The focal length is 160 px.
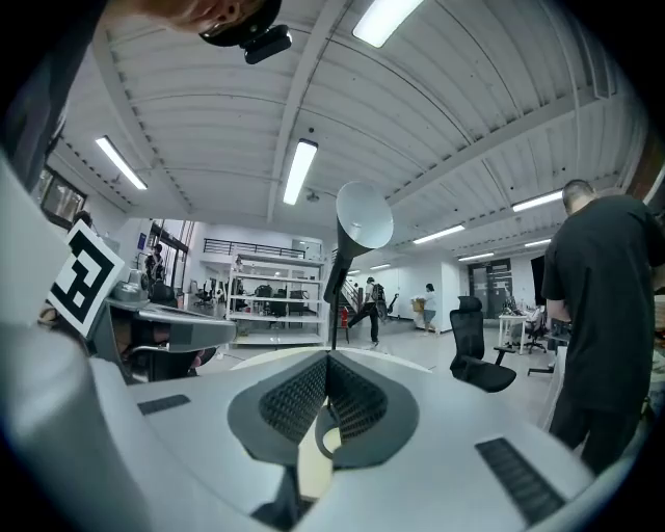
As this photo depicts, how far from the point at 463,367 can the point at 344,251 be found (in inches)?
70.07

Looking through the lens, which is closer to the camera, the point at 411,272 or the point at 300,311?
the point at 300,311

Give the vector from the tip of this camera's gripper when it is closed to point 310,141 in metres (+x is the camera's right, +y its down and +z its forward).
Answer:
(-0.191, -1.363, 1.212)

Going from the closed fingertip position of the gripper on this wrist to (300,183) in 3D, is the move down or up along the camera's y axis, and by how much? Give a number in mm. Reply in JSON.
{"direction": "up", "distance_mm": 1237}

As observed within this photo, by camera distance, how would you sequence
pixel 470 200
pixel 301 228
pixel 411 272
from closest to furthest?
1. pixel 470 200
2. pixel 301 228
3. pixel 411 272

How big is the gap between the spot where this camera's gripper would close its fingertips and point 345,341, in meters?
4.188

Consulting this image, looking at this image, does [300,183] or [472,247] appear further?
[472,247]

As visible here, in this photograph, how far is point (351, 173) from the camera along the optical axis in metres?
2.173

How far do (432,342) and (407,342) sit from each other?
71.3 cm

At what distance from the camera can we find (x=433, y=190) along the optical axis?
2.305m

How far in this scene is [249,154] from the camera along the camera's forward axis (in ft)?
5.786

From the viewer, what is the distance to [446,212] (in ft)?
9.459

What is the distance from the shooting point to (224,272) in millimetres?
8356

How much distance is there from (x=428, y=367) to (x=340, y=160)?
3.647 meters

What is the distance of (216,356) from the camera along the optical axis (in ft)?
7.113

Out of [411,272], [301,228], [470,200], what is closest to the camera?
[470,200]

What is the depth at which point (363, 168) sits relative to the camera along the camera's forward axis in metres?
2.062

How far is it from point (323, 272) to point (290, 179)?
2360mm

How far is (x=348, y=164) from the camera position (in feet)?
6.578

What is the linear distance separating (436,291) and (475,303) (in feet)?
12.719

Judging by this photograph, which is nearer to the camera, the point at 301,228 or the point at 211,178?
the point at 211,178

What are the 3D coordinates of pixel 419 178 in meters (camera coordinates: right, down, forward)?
(1.379, -1.449, 2.038)

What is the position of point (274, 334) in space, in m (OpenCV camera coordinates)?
(-1.313, 1.484, 3.526)

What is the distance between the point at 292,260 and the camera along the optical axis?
3.435m

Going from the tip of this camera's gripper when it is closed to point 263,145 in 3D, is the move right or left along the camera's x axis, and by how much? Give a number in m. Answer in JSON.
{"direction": "left", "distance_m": 0.859}

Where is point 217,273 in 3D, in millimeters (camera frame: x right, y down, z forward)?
(-6647, 104, 8236)

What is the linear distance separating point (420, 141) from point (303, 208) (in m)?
2.482
